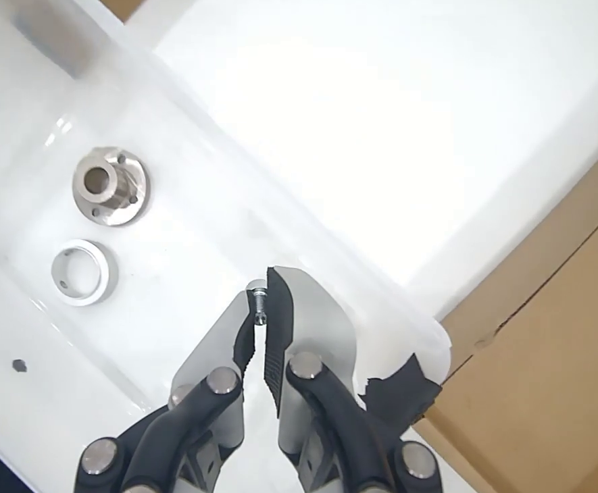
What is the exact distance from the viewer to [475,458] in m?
0.244

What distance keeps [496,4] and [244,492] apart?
0.433 metres

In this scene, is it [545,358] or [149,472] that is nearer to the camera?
[149,472]

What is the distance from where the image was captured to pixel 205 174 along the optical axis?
0.808 ft

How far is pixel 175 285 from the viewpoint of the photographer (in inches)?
9.49

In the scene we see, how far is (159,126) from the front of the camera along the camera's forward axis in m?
0.246

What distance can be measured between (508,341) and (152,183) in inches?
11.70

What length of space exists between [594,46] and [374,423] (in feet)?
1.172

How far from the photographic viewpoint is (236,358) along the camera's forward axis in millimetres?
94

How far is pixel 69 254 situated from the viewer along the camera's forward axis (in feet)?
0.780

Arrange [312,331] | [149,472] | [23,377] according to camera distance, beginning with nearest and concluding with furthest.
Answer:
1. [149,472]
2. [312,331]
3. [23,377]

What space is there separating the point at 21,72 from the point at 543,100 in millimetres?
378

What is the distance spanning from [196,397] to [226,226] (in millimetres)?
181

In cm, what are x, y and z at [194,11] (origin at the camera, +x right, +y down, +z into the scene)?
(-8.4, -18.6, 25.7)

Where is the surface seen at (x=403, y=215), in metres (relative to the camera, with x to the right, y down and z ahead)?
(0.077, -0.021, 0.256)

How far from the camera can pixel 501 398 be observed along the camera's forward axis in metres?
0.249

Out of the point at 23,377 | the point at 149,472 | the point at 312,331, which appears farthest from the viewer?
the point at 23,377

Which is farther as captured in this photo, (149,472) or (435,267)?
(435,267)

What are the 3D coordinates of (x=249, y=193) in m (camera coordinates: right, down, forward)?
(-0.040, -0.037, 0.247)

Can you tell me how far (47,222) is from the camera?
0.237m

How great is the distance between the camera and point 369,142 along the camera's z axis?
0.845 feet

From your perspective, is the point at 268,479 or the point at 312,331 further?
the point at 268,479

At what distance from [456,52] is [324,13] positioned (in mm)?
107
